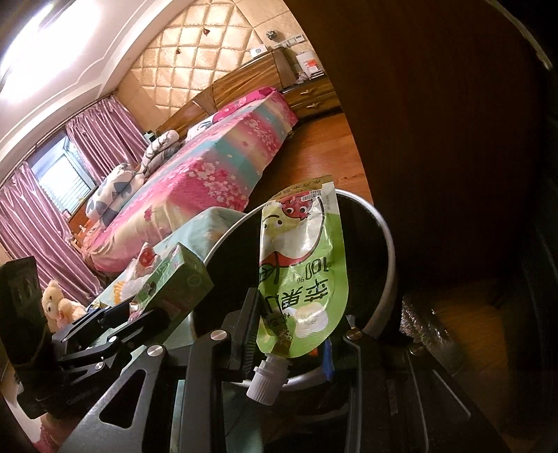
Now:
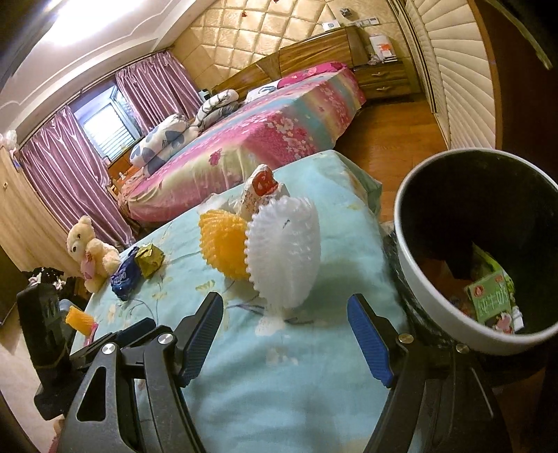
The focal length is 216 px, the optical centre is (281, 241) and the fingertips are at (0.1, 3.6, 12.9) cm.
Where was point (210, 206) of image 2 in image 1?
[129, 272]
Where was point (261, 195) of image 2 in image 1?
[145, 266]
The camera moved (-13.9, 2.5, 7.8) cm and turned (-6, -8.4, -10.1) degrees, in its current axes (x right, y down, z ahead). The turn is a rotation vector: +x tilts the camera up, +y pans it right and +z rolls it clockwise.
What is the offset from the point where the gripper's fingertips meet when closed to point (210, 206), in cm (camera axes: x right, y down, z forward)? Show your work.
Match in image 1: (129, 272)
Lens distortion: too large to triangulate
Estimated depth ≈ 30.7 cm
Right of the camera ≈ -10.7 cm
Down from the camera ≈ -5.1 cm
Offset = (right, down, depth) − fingertips = (-10.7, -5.1, 30.7) − (0.1, 3.6, 12.9) = (-10.8, -8.7, 17.8) cm
Would closing now pinch that exact spot? no
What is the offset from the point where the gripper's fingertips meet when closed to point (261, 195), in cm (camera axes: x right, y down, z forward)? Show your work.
Match in image 1: (145, 266)
Lens distortion: too large to triangulate
Estimated depth ≈ 22.2 cm
Right of the camera = (x − centre x) × depth / focal length = (261 − 281) × 22.2 / 216 = -2.1 cm
Down from the camera = (y − centre y) × depth / focal length = (195 − 241) × 22.2 / 216 = -4.7 cm
Offset = (right, down, depth) − fingertips = (-2.1, -4.7, 22.2) − (0.1, 3.6, 12.9) = (-2.2, -8.3, 9.3) cm
Would closing now pinch that exact spot? no
